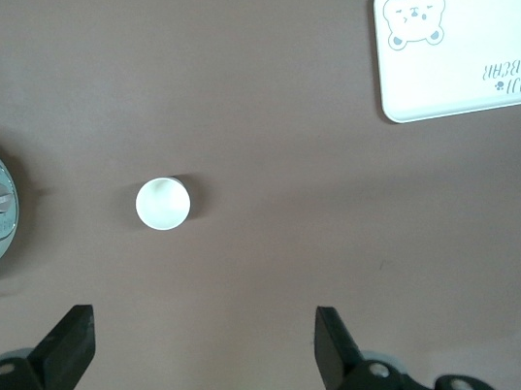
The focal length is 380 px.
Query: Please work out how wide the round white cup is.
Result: Looks like 7.7 cm.
